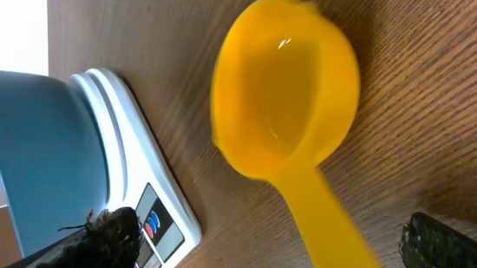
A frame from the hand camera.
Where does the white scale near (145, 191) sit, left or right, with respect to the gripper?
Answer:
left
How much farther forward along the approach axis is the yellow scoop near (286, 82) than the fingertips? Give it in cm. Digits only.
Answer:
4.7
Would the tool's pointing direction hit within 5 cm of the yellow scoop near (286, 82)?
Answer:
yes
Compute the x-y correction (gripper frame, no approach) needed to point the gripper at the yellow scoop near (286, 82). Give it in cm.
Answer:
0.5 right and 3.6 up
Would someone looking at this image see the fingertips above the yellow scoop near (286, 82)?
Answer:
no
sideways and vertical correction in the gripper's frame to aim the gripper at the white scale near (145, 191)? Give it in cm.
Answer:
11.0 left and 8.0 down
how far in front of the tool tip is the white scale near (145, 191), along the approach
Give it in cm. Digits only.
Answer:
11.8
